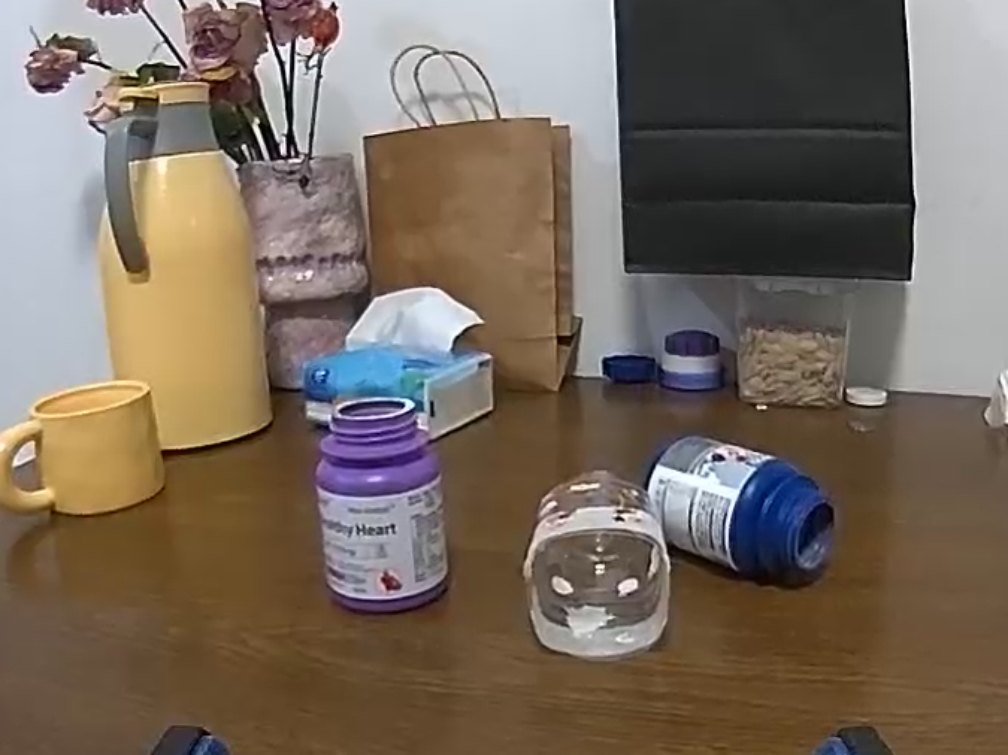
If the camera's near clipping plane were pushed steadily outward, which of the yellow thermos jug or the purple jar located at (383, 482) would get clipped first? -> The purple jar
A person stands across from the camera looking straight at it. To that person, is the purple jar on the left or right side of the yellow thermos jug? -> Left
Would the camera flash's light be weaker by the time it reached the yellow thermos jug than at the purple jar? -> Yes
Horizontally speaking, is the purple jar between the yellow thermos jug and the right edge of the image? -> Yes
